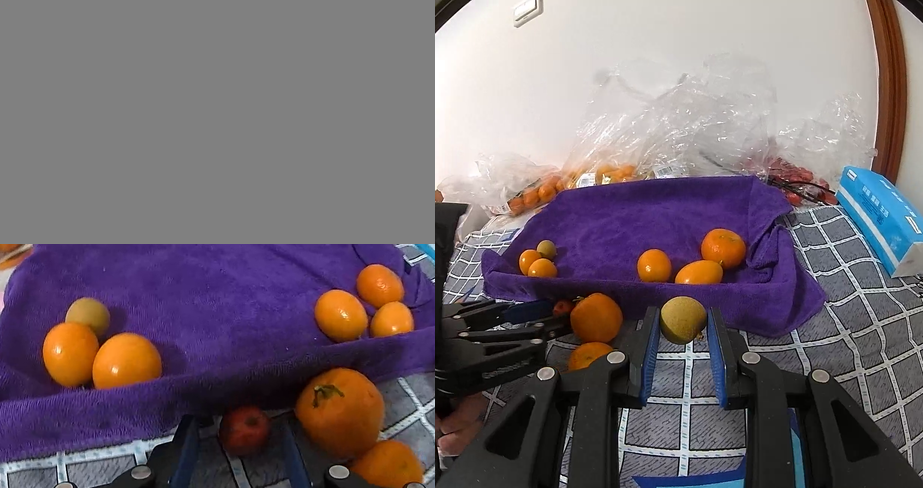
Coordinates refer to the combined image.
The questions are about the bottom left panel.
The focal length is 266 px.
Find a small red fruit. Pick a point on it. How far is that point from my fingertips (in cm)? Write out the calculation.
Where the fingertips would meet: at (238, 424), depth ≈ 13.1 cm
Small red fruit: at (244, 429), depth ≈ 10.9 cm
Forward = object depth - fingertip depth = 10.9 - 13.1 = -2.2 cm
Right of the fingertips ≈ 0.2 cm
Down from the fingertips ≈ -0.4 cm
Distance = √(forward² + right² + down²) = √((-2.2)² + 0.2² + (-0.4)²) = 2.2 cm
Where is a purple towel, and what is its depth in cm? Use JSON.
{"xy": [201, 281], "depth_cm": 19.0}
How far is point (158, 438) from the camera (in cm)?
11.7
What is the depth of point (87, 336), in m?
0.115
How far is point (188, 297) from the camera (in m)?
0.177
